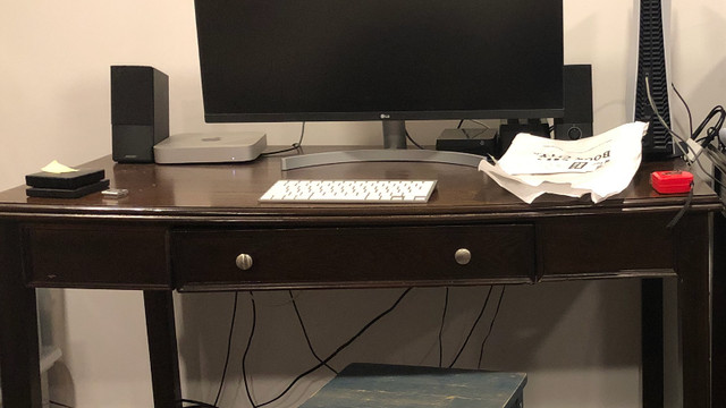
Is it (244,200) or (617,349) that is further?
(617,349)

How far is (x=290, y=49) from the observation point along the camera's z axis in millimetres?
1797

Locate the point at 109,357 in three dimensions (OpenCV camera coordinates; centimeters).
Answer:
(-64, 39, 232)

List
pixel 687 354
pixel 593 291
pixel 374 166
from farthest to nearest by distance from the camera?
pixel 593 291
pixel 374 166
pixel 687 354

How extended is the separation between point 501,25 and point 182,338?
1.12 metres

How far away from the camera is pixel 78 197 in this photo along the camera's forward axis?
1.56 meters

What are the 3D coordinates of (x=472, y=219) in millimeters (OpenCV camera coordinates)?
(173, 24, 1445)

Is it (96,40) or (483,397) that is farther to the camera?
(96,40)

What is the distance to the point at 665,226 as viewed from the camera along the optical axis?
1.45m

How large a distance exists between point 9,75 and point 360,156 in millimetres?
939

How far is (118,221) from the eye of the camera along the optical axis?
4.92 ft

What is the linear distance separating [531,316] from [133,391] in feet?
3.35

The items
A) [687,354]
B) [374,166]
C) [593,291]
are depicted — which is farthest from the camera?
[593,291]

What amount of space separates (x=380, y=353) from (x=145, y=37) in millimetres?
931

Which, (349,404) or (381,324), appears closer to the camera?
(349,404)

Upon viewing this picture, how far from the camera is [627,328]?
2.13 m

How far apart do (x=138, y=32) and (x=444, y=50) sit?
0.78m

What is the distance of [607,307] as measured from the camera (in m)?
2.13

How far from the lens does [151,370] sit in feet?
7.00

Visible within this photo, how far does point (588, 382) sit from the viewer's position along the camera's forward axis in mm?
2178

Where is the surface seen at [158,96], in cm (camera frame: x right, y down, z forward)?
(-43, -22, 192)

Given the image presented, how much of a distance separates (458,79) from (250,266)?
1.84ft

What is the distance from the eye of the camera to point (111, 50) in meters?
2.15
